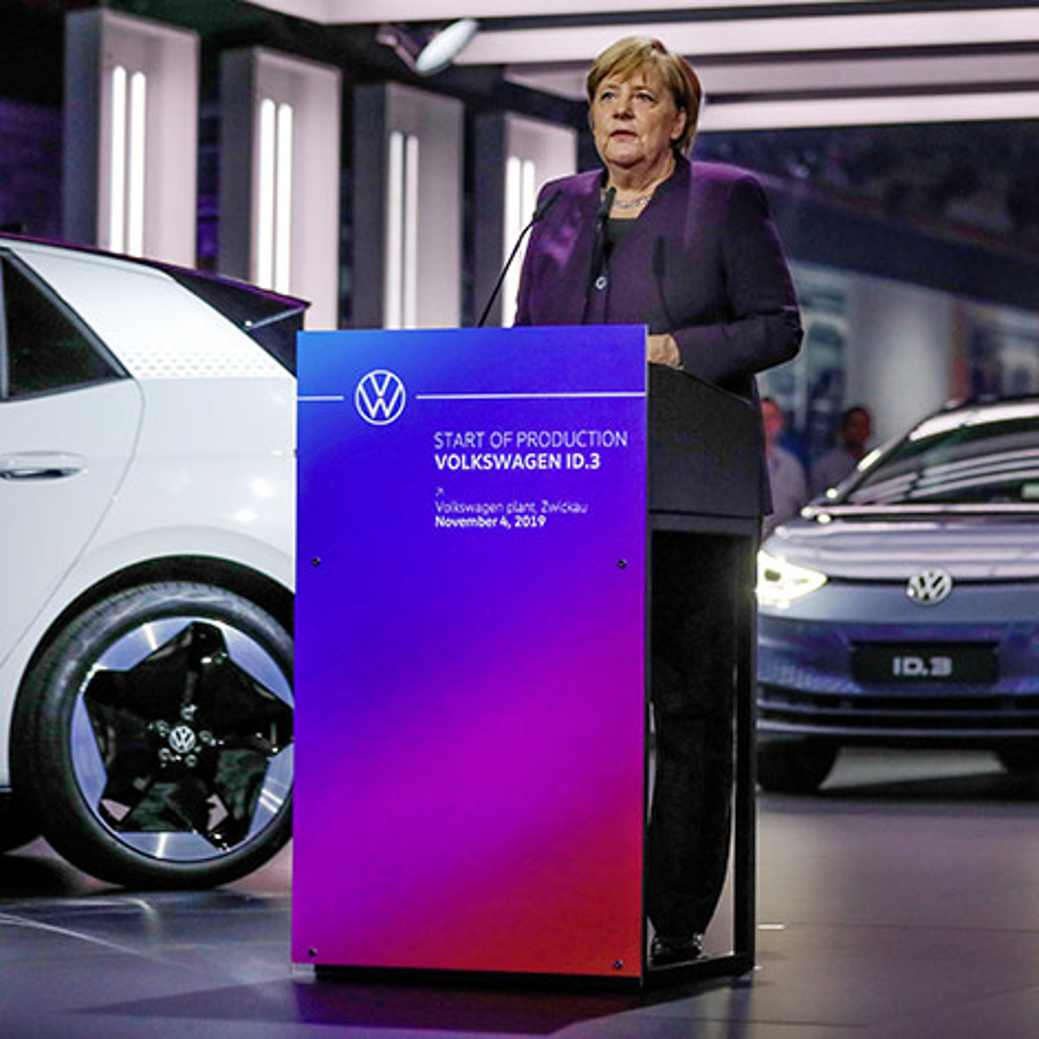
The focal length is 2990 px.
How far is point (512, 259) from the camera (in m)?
5.74
